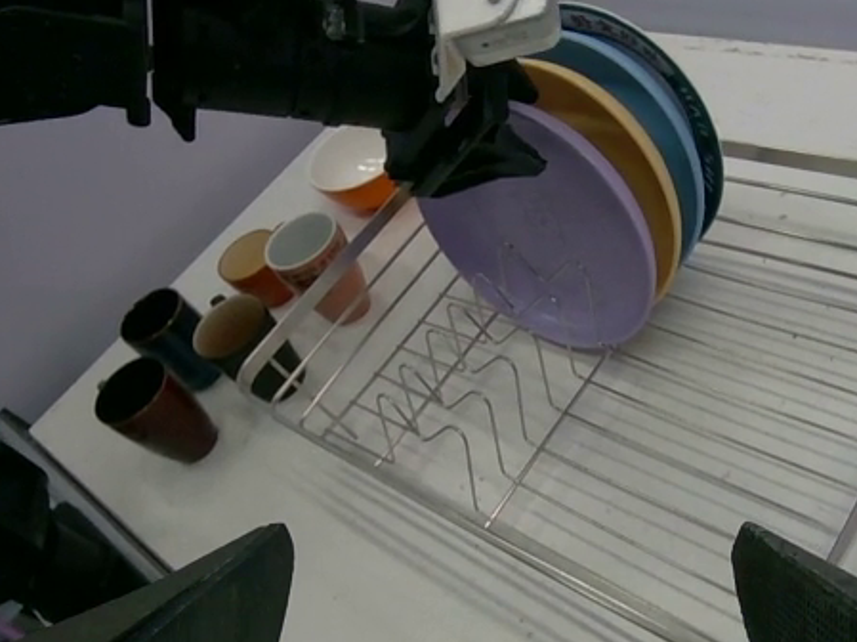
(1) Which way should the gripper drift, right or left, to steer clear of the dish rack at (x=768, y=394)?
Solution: left
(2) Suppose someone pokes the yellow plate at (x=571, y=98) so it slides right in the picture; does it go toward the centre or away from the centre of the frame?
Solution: away from the centre
